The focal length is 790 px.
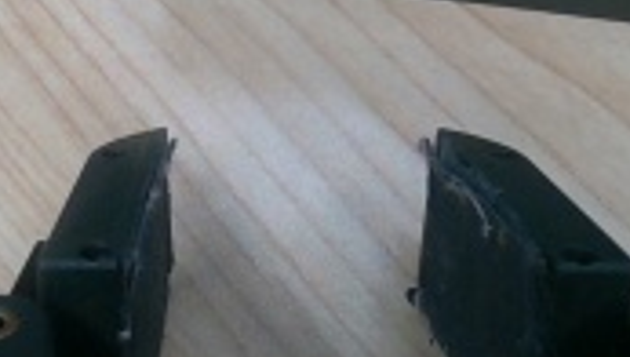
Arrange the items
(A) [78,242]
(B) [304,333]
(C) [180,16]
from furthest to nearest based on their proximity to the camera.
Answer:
(C) [180,16] → (B) [304,333] → (A) [78,242]

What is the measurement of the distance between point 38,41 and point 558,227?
0.091 meters

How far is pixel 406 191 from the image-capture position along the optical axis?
121 mm

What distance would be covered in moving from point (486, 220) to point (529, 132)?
5.0 cm

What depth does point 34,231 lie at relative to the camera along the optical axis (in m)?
0.113

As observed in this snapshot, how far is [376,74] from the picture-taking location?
5.12 inches

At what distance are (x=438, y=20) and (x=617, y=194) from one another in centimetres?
4.0

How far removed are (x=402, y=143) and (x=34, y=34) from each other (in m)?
0.064

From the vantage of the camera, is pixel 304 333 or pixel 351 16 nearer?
pixel 304 333

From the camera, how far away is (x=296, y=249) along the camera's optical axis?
115 mm

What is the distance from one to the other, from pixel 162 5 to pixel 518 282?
0.084 m

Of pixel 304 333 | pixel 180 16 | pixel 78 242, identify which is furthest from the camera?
pixel 180 16

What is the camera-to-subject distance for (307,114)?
126mm

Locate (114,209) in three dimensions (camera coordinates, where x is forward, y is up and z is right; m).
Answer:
(0.076, -0.003, -0.020)

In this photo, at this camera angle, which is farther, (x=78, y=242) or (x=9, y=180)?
(x=9, y=180)

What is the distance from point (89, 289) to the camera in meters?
0.067

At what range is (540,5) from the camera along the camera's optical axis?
13.7cm

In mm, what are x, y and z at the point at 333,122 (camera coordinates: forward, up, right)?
(125, 9, 2)

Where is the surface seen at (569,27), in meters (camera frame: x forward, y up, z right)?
(0.137, 0.025, 0.042)

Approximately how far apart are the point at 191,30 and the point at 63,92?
24 mm

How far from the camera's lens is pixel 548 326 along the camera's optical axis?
0.235 feet

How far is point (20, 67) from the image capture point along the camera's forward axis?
0.127 meters
